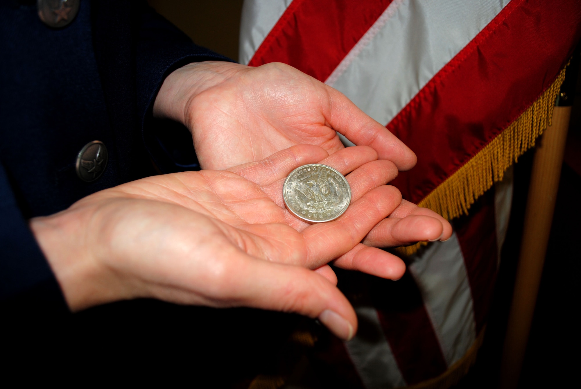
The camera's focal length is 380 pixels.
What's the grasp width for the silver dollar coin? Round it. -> 4 cm
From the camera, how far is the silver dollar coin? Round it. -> 21 cm
